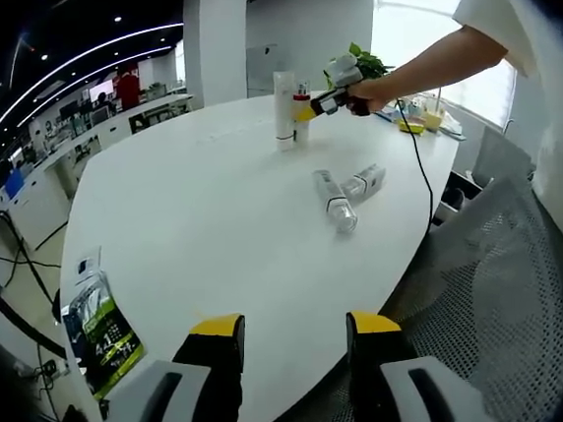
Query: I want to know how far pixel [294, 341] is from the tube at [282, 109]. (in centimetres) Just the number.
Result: 42.4
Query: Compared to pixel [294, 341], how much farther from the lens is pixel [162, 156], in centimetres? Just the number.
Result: 33.9
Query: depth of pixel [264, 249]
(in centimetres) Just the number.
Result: 24.9
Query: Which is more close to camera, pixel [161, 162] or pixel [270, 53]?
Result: pixel [161, 162]
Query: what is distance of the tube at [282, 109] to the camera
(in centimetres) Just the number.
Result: 41.5
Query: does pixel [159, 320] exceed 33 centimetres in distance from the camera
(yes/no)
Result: no
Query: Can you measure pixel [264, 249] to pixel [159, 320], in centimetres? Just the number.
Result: 15.1
